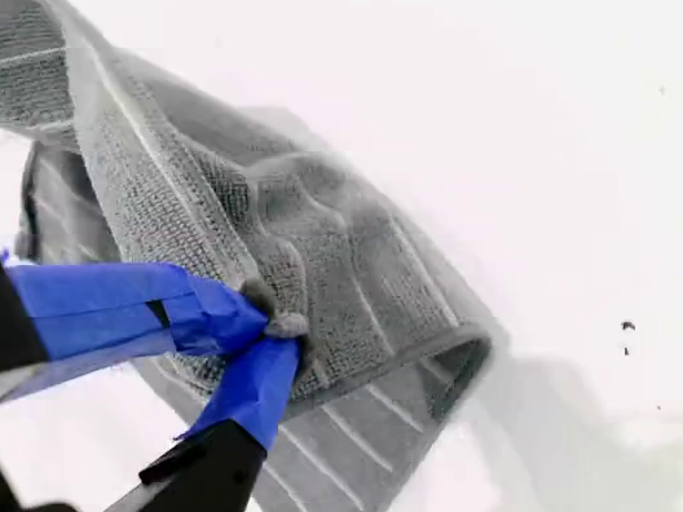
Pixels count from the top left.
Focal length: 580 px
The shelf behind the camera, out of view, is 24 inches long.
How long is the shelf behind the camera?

24 inches

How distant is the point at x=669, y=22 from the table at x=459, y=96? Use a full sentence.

As the crow flies, the table at x=459, y=96 to the point at x=669, y=22 is 65mm.

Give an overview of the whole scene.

A grey cloth with pale stripes lies partly folded on a bright white surface. A gripper with blue-covered fingers reaches in from the lower left and pinches the cloth. A few small dark marks are visible on the white surface to the right.

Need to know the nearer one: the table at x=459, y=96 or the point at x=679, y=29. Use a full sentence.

From the camera's viewpoint, the closer of the table at x=459, y=96 and the point at x=679, y=29 is the point at x=679, y=29.

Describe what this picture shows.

A gripper with blue-covered fingers is pinching a grey striped cloth over a white surface.

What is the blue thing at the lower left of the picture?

Gripper fingers wrapped in blue tape

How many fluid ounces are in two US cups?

There are 16 US fluid ounces in two US cups.

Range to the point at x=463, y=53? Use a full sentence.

In camera coordinates, the point at x=463, y=53 has a depth of 205mm.

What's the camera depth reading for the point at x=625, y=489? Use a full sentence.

The depth of the point at x=625, y=489 is 191mm.

